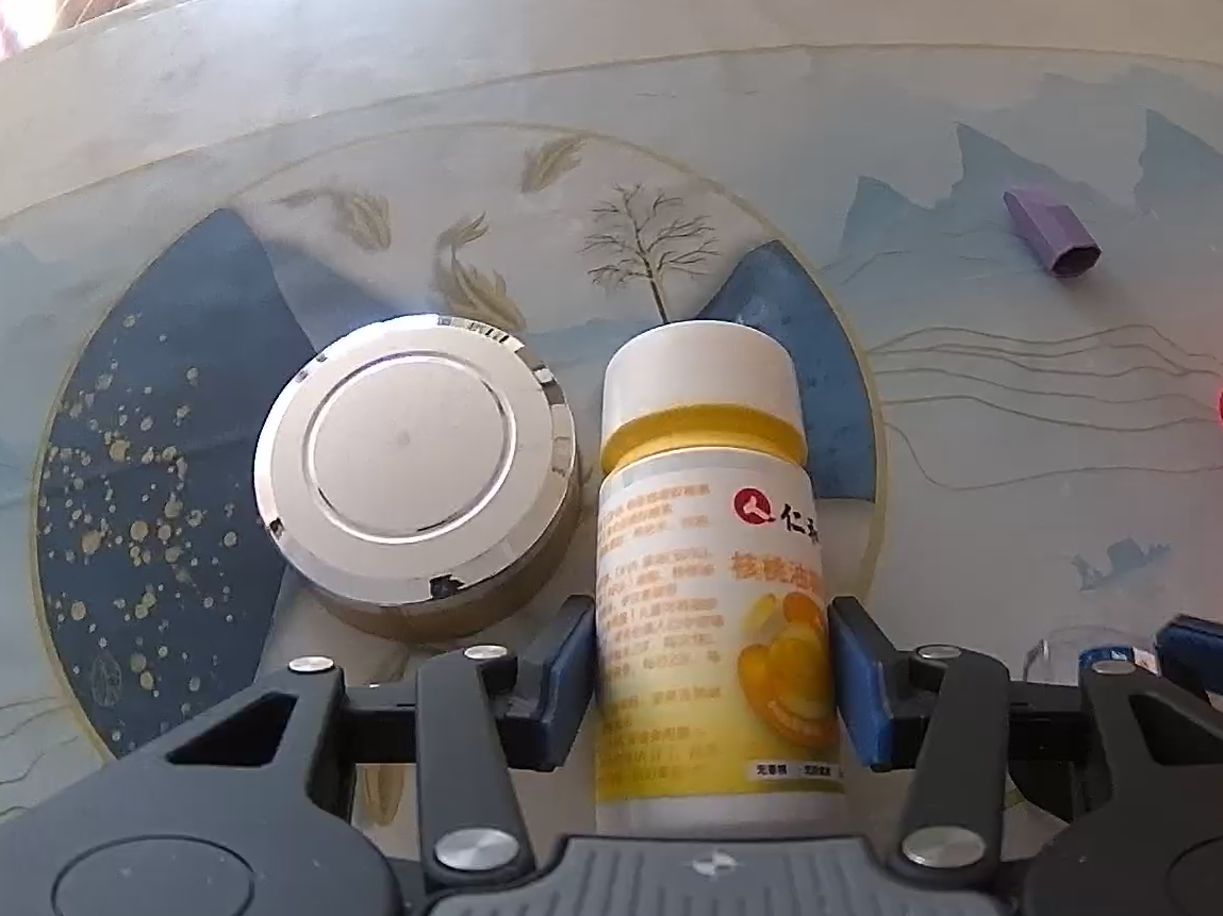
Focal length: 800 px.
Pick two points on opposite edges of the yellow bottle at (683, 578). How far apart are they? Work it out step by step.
Physical size ~ 3.9 cm
Opposite edges: (597, 578), (821, 578)
Apparent size = 821 - 597 = 224 px
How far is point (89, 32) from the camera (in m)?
0.30
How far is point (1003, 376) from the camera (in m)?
0.23
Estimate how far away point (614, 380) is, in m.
0.17
